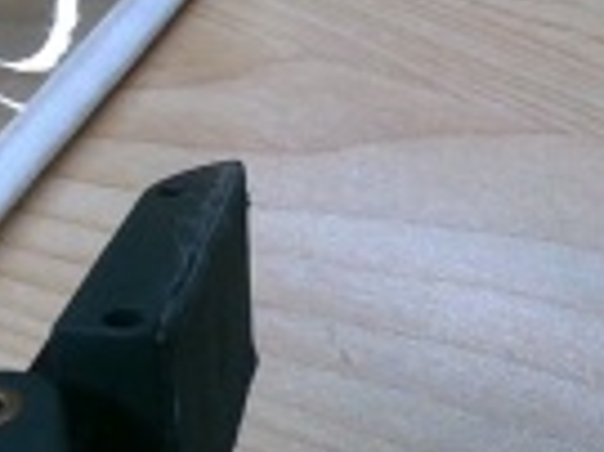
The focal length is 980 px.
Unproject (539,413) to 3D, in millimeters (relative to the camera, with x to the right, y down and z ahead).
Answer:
(35, 28, 142)

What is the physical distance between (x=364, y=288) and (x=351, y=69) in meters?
0.049

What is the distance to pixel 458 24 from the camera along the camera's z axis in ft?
0.618

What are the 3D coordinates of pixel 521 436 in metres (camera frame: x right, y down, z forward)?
(0.032, 0.031, 0.141)

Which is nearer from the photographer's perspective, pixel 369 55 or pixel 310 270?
pixel 310 270

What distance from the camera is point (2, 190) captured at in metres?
0.184

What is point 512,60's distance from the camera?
0.180 meters

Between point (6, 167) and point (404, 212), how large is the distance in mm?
75

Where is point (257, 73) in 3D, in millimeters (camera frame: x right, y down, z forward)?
(-8, -30, 194)

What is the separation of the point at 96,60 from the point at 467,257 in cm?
8.6

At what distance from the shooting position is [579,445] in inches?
5.43

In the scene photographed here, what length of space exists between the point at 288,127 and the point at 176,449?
0.368 ft

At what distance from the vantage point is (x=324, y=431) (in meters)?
0.149

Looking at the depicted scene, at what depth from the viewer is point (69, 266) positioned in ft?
0.585

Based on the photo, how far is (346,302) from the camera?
0.526ft

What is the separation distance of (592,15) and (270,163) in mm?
68

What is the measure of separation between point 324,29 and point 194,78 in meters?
0.028

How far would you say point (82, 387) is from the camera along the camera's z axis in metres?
0.076

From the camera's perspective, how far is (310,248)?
168 mm
